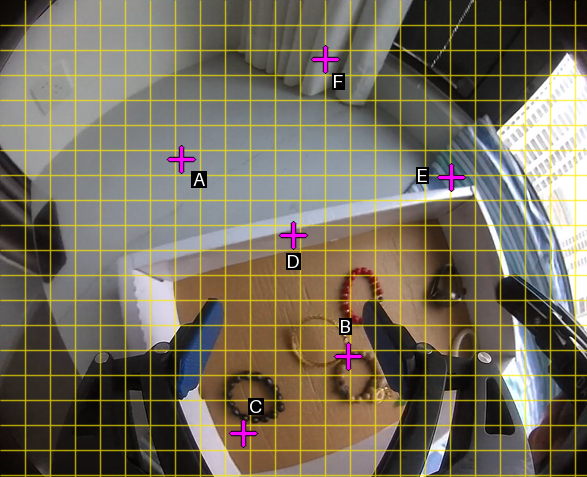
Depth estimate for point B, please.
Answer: 9.9 inches
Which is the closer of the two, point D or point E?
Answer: Point D
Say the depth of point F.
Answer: 12.8 inches
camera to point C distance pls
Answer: 8.0 inches
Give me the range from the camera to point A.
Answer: 12.5 inches
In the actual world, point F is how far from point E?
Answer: 13.7 inches
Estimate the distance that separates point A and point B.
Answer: 14.8 inches
